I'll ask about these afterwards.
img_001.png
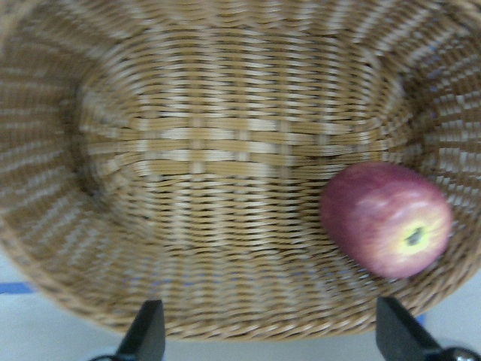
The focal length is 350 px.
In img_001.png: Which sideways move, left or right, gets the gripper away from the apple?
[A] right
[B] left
B
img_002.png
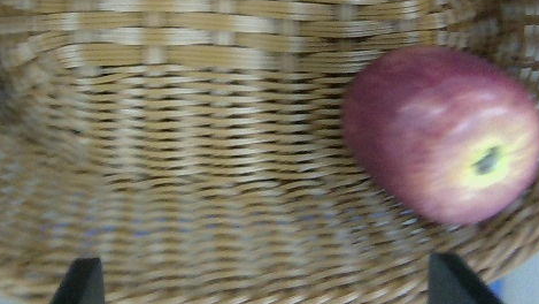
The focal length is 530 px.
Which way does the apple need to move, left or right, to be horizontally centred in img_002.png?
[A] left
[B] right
A
